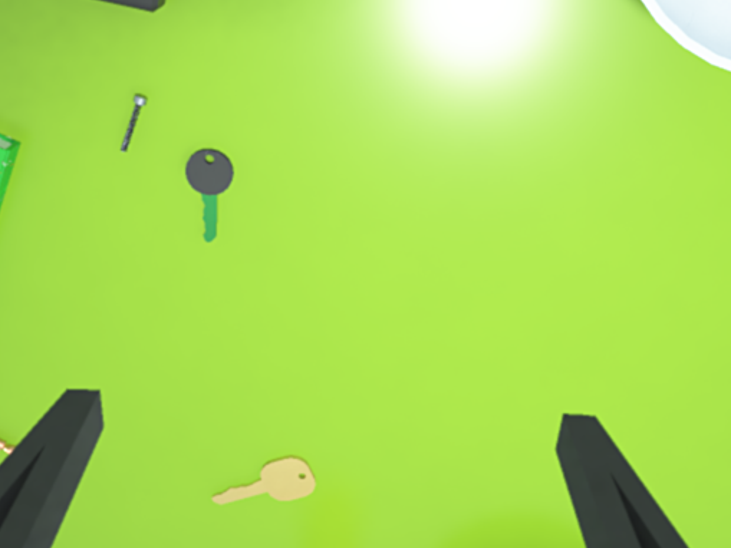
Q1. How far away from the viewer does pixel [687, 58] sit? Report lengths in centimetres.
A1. 32.9 centimetres

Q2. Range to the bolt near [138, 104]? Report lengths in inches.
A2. 13.1 inches

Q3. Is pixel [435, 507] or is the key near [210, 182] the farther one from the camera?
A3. Pixel [435, 507]

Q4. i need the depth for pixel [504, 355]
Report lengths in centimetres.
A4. 39.3 centimetres

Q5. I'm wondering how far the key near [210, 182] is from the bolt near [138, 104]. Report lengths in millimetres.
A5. 44 millimetres

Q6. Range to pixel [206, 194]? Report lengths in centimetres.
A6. 35.3 centimetres

